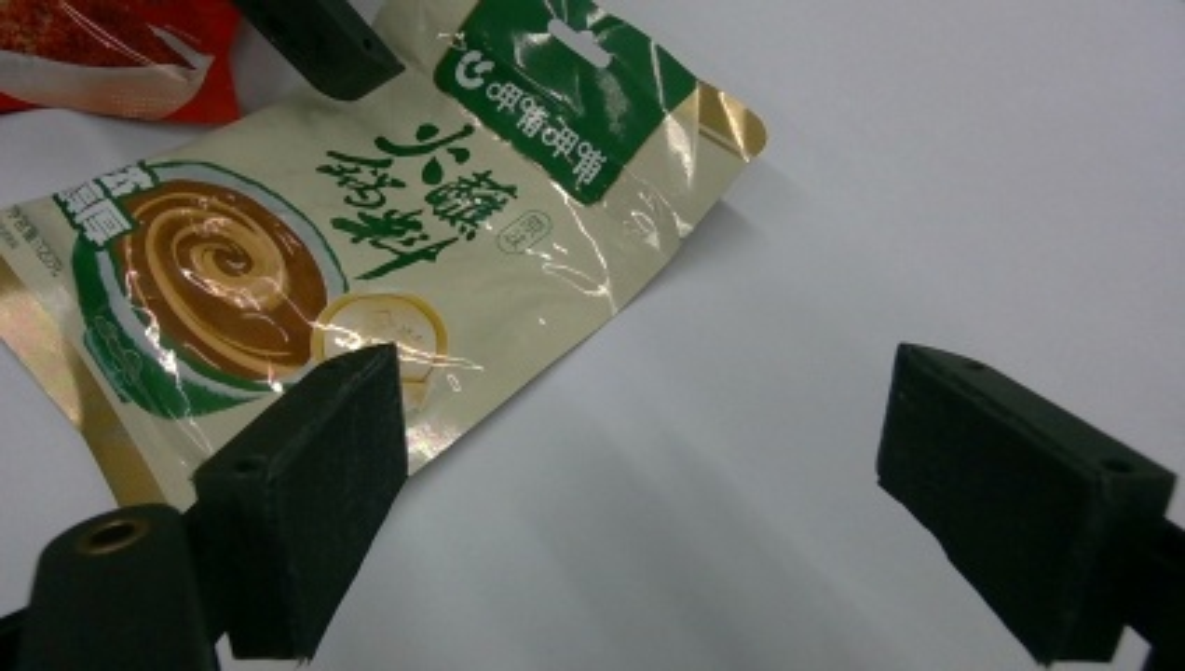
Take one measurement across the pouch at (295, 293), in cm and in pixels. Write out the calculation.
True size ≈ 17.5 cm
Opposite edges: (68, 417), (694, 76)
Size in pixels = √((694 - 68)² + (417 - 76)²) = 713 px
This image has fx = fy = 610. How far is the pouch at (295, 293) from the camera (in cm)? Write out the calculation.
Depth = focal length · true size / size in pixels = 610 · 17.5 / 713 = 15.0 cm
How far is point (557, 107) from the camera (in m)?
0.179
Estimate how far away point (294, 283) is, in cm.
14.0
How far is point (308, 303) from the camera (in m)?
0.138
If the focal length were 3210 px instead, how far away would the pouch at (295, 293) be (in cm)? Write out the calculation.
Depth = focal length · true size / size in pixels = 3210 · 17.5 / 713 = 78.8 cm
